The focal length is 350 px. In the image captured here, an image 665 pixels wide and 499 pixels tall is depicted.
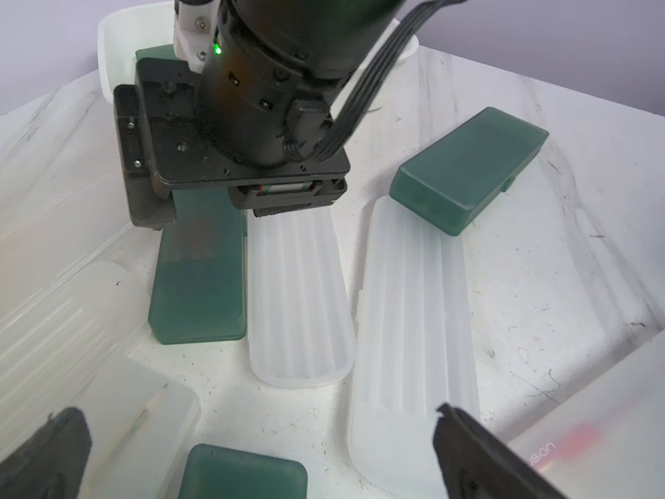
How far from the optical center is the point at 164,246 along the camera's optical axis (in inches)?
10.80

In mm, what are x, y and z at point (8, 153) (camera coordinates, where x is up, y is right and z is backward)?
(102, -369, -336)

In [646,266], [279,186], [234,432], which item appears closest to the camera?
[279,186]

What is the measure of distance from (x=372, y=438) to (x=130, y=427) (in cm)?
15.1

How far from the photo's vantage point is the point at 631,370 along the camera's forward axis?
0.269 metres

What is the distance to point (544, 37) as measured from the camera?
0.563 metres

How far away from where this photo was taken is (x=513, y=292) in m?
0.318

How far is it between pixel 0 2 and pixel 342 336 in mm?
531

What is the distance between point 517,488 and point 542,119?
0.494 m

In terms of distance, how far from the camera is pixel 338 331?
0.273m

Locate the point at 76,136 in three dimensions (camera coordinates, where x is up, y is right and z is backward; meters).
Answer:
(0.126, -0.306, -0.366)

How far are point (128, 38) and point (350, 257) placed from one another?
427 millimetres

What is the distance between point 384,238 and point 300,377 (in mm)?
139

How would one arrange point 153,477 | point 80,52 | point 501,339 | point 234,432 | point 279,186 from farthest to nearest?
point 80,52, point 501,339, point 234,432, point 153,477, point 279,186

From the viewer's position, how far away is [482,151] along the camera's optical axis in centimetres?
36.3

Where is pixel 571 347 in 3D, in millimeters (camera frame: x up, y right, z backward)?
(-65, 168, -297)

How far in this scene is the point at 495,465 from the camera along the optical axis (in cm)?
8.3

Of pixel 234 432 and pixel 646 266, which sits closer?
pixel 234 432

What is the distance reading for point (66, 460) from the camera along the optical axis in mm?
77

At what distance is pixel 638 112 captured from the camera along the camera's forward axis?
504 mm

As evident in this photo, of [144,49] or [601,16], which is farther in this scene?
[601,16]

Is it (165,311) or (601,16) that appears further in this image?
(601,16)

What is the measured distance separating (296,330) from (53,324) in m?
0.185
